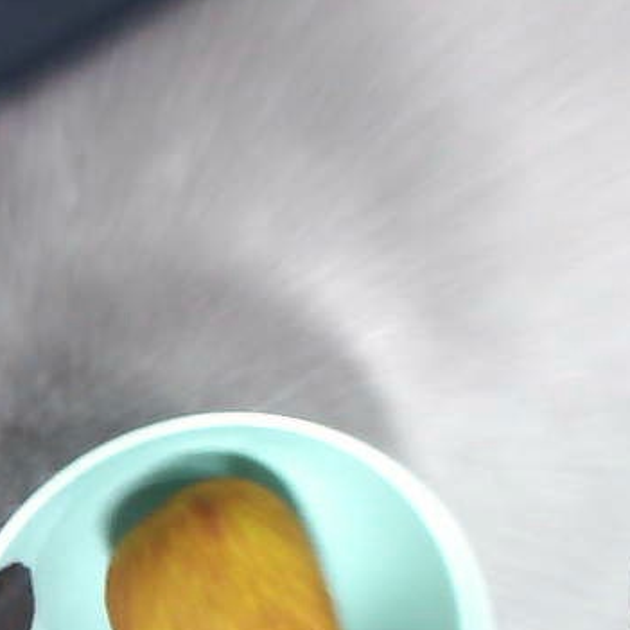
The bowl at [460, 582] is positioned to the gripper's right.
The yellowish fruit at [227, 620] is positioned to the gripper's left.
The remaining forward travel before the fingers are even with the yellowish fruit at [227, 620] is 6.7 cm.
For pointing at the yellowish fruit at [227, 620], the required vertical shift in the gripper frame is down.
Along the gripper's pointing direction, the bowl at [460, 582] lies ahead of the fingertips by 7.7 cm.
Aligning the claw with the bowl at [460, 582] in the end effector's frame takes 3.1 cm to the right and 5.2 cm down.
